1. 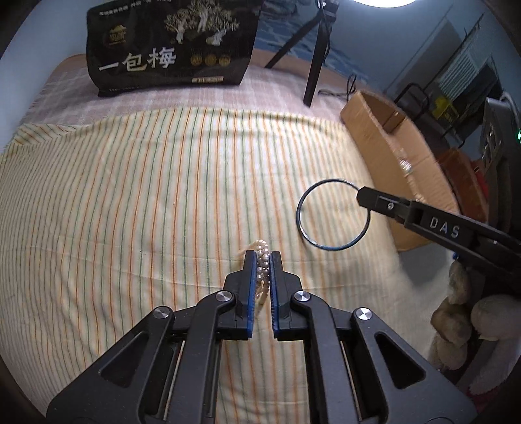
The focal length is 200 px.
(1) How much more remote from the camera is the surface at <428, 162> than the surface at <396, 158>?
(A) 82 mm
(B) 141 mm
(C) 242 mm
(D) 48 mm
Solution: A
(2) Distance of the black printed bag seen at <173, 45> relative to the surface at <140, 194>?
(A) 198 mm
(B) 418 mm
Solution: A
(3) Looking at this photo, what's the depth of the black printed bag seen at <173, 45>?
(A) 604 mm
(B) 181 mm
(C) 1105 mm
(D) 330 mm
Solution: B
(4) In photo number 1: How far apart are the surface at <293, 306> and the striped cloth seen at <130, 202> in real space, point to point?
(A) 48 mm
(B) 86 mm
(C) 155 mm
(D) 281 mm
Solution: C
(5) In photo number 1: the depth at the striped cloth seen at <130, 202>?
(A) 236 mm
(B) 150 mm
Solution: B
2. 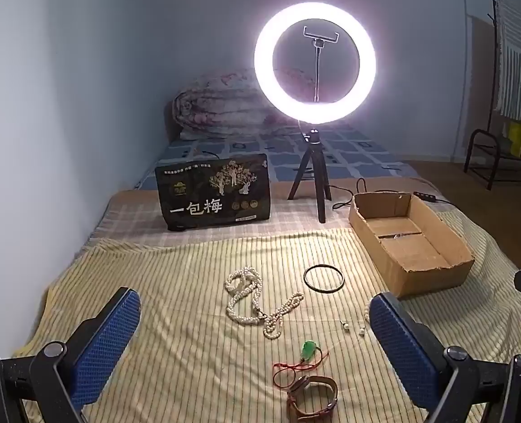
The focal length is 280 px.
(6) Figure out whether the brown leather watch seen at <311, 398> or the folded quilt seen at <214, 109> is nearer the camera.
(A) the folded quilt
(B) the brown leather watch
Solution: B
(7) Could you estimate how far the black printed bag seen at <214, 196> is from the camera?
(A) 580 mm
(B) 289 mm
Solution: A
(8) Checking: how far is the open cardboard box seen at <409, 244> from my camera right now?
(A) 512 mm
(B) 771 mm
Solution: A
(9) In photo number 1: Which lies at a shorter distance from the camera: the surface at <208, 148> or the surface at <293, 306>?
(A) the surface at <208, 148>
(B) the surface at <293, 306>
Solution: B
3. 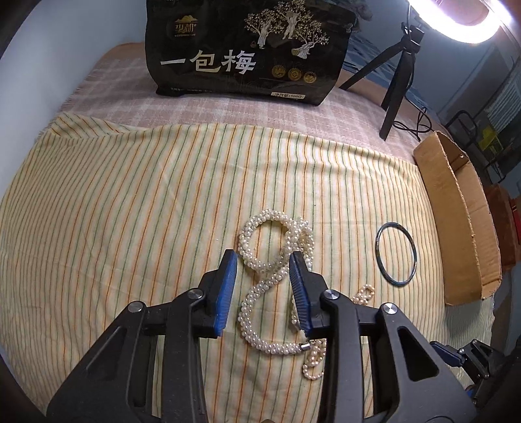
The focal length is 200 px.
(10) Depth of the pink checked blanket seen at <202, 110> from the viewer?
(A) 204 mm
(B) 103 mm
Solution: A
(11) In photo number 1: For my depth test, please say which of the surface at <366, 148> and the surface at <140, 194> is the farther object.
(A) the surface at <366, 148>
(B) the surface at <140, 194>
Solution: A
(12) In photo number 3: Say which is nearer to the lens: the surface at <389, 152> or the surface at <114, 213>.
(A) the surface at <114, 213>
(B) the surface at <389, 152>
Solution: A
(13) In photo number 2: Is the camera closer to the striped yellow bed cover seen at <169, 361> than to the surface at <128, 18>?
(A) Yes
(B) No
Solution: A
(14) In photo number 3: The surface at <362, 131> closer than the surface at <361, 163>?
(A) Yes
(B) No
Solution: B
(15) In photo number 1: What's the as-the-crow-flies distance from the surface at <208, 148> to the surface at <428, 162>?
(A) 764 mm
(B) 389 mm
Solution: B
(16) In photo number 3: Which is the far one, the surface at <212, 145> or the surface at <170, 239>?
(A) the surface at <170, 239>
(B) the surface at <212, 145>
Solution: B
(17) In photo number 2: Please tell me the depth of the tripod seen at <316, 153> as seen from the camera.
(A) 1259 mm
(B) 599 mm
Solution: B
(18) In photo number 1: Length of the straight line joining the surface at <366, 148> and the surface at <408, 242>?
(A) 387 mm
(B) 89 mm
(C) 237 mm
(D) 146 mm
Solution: D
